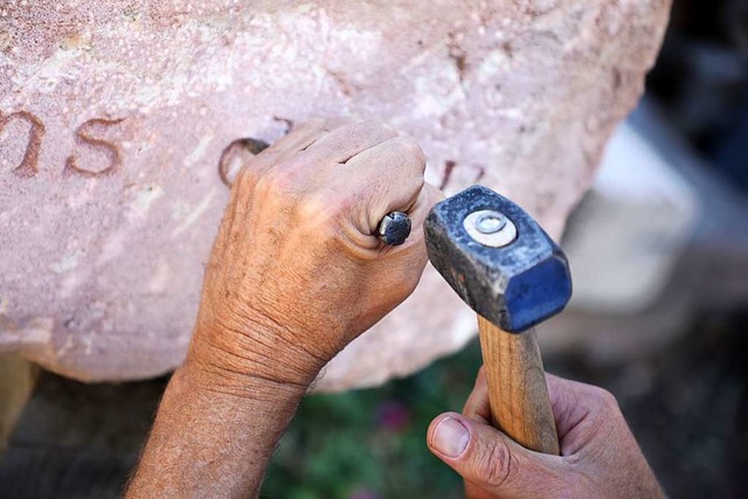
Is the wooden hammer handle @ (518, 387) more than 8 cm in width?
No
what depth is the hammer @ (504, 300) at
70.2 cm
